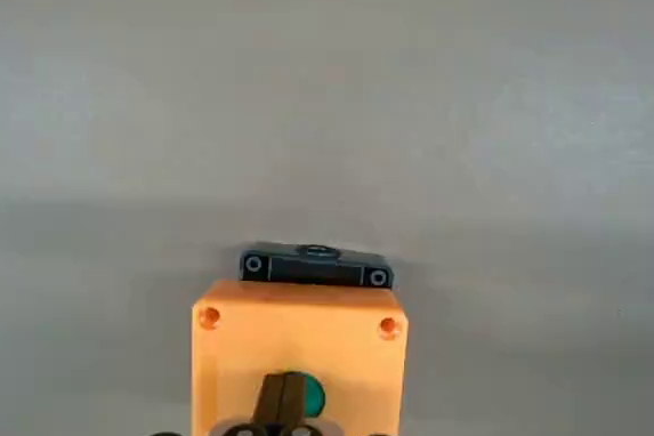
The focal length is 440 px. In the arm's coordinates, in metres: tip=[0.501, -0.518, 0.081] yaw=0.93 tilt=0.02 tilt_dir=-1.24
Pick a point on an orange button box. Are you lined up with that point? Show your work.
Orange button box: pixel (298, 358)
Spot straight below the gripper: (299, 328)
Gap right in the picture ≈ 0.004 m
Gap up in the picture ≈ 0.013 m, after correcting for the viewing angle (in raw pixels, the point is below the landing spot)
Picture right, in the arm's axes = (cos(yaw), sin(yaw)) = (cos(0.93), sin(0.93)) = (0.598, 0.802)
Picture up, in the arm's axes = (-sin(yaw), cos(yaw)) = (-0.802, 0.598)
Move = gap right * picture right + gap up * picture up = 0.004 * (0.598, 0.802) + 0.013 * (-0.802, 0.598) = (-0.008, 0.011) m
Target = tip + move = (0.501, -0.518) + (-0.008, 0.011) = (0.493, -0.507) m
Length of the move = sqrt((-0.008)^2 + 0.011^2) = 0.014 m
Lined up (within 0.02 m)? 0.014 < 0.02, so yes
